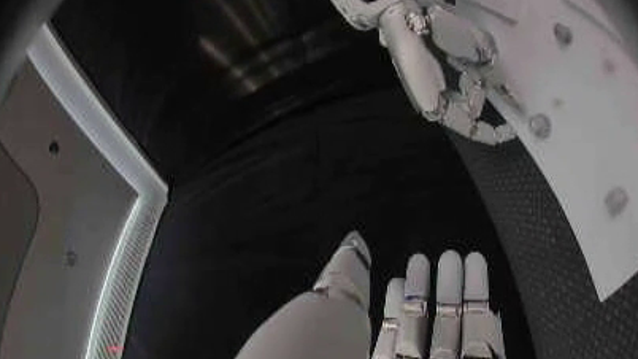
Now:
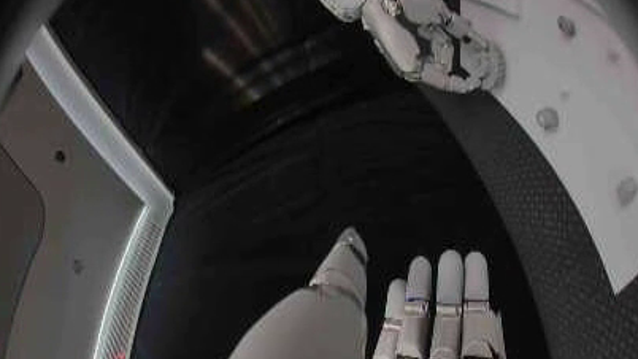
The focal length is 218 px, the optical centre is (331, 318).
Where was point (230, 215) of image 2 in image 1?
[226, 207]
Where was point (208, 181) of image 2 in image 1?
[203, 172]
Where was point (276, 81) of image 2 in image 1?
[274, 73]
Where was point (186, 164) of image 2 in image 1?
[181, 154]
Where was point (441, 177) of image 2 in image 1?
[438, 175]
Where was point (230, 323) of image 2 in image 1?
[226, 316]
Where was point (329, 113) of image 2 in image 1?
[326, 107]
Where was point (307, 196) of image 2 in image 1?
[303, 190]
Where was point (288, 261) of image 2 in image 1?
[283, 255]
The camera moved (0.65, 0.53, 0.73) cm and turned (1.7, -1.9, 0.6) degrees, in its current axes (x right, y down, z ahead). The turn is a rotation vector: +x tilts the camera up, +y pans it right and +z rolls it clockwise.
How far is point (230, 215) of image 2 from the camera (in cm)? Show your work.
In image 1: (226, 207)
Lens distortion: too large to triangulate
Depth by eye ≈ 94.0 cm
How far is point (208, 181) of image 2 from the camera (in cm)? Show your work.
In image 1: (203, 172)
Lens distortion: too large to triangulate
Depth by eye ≈ 124.3 cm
